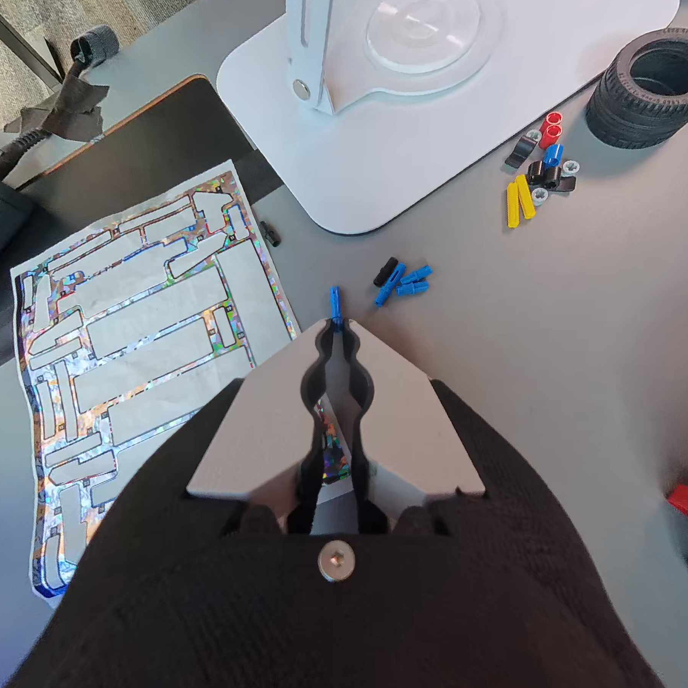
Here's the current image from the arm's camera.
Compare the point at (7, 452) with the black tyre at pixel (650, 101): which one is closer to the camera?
The closer one is the black tyre at pixel (650, 101).

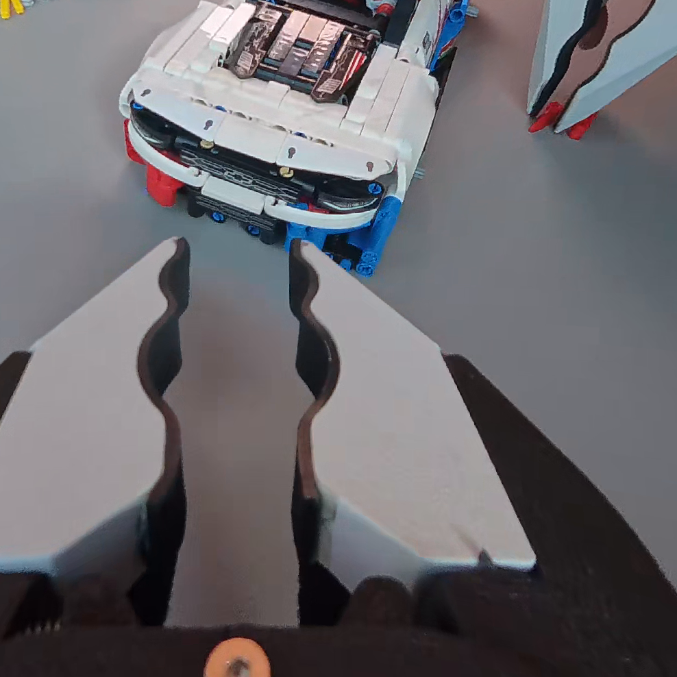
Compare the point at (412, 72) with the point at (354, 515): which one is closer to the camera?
The closer one is the point at (354, 515).

